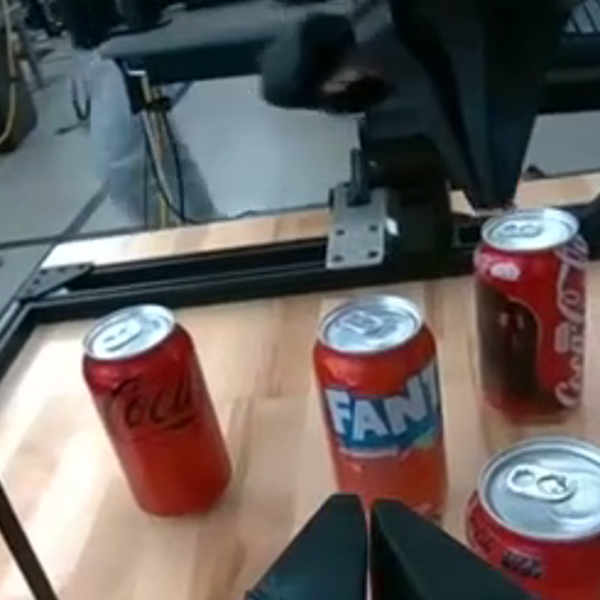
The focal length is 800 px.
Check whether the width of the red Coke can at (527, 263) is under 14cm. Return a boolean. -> true
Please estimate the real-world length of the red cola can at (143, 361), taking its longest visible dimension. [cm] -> Probably 13cm.
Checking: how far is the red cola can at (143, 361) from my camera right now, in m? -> Depth: 0.43m.
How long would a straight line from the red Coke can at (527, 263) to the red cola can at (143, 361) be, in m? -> Roughly 0.22m in a straight line.
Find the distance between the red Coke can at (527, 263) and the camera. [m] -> Looks like 0.44m.
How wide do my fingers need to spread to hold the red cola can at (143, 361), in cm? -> Just about 6cm.
